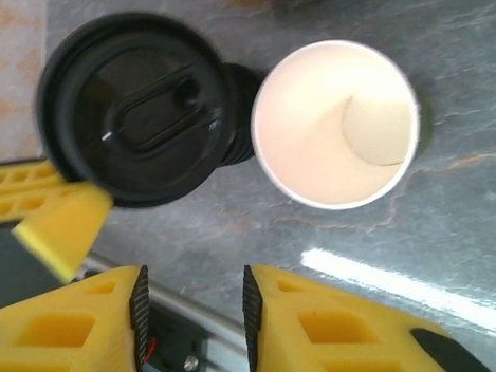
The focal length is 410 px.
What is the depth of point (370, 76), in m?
0.299
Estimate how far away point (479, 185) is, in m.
0.262
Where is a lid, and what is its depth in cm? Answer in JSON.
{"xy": [134, 106], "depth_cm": 17.2}
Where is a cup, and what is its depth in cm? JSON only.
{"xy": [334, 123], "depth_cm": 30.8}
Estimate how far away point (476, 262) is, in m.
0.264
